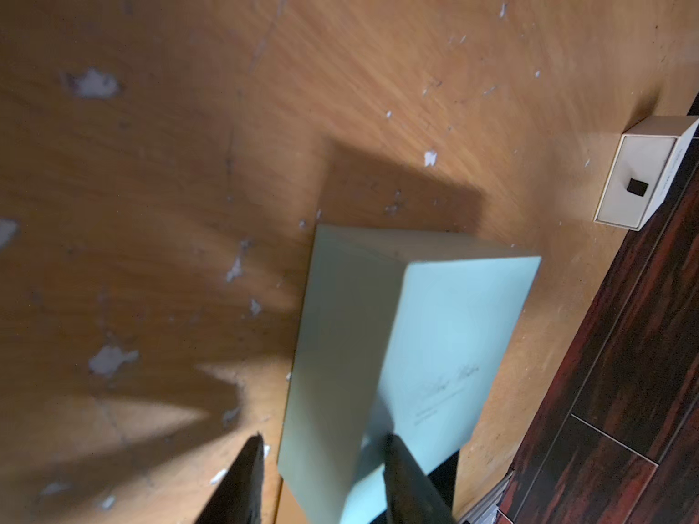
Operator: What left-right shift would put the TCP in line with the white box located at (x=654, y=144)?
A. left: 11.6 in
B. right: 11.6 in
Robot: B.
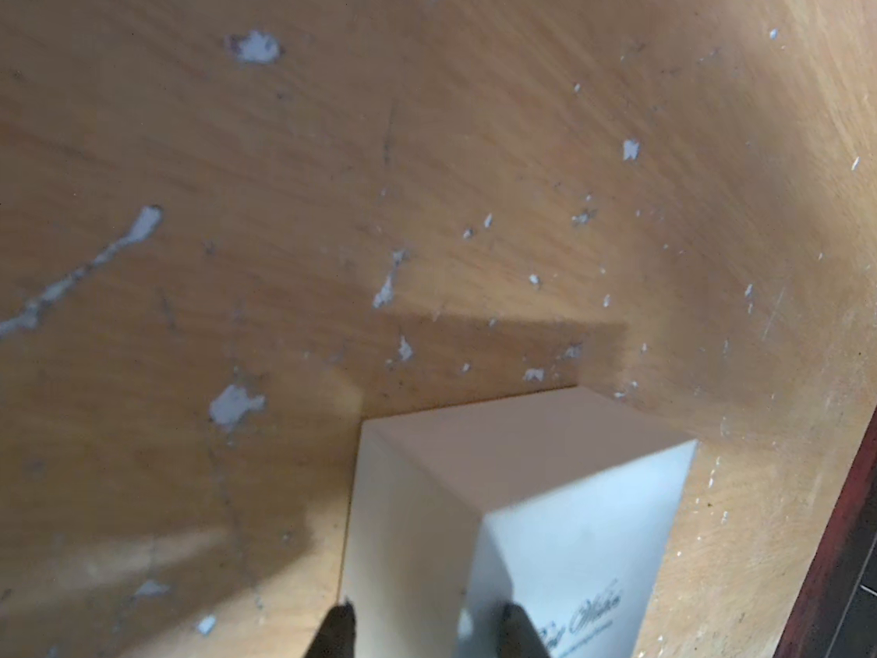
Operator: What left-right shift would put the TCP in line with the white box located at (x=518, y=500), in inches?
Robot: Right: 0.7 in
